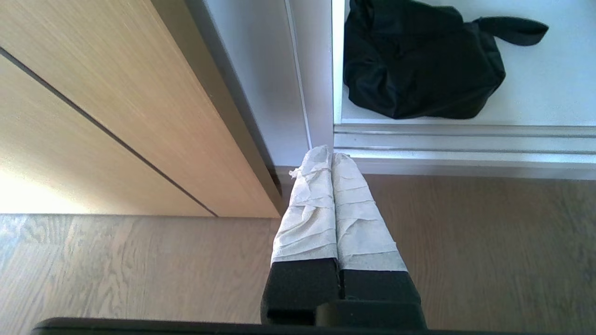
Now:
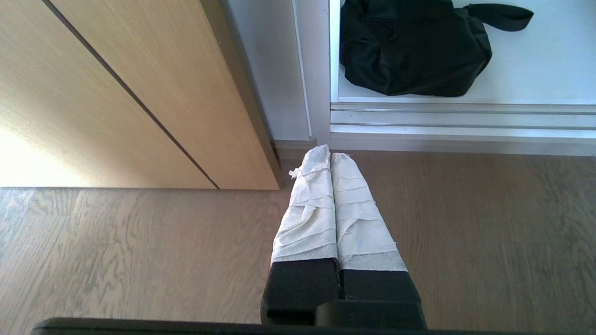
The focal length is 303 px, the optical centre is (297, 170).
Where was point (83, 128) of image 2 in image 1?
[70, 168]
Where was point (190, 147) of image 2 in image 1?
[185, 184]
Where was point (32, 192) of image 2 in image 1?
[25, 219]
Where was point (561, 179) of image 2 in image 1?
[579, 205]
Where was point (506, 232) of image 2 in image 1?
[521, 264]
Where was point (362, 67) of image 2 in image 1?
[367, 89]
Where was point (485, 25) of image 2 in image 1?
[497, 40]
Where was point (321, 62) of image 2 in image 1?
[324, 94]
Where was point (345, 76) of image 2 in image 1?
[349, 97]
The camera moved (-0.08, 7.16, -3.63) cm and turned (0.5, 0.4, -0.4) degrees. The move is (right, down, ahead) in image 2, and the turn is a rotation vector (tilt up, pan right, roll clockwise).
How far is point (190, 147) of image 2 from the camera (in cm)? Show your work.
In image 1: (185, 184)
Lens distortion: small
Without the rotation = (185, 184) rotated by (-0.5, -0.4, 0.4) degrees = (182, 186)
Shift in y = 186 - 147 = 39 px
Pixels from centre = 186 - 170 = 16 px
Depth = (focal length × move down - pixels from centre × move ahead) / shift = (303 × 7.16 - 16 × (-3.63)) / 39 = (2169.48 - (-58.08)) / 39 = 2227.56 / 39 = 57.1 cm
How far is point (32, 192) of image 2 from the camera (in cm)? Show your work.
In image 1: (25, 219)
Lens distortion: small
Without the rotation = (25, 219) rotated by (-0.5, -0.4, 0.4) degrees = (20, 220)
Shift in y = 220 - 192 = 28 px
Pixels from centre = 220 - 170 = 50 px
Depth = (focal length × move down - pixels from centre × move ahead) / shift = (303 × 7.16 - 50 × (-3.63)) / 28 = (2169.48 - (-181.5)) / 28 = 2350.98 / 28 = 84.0 cm
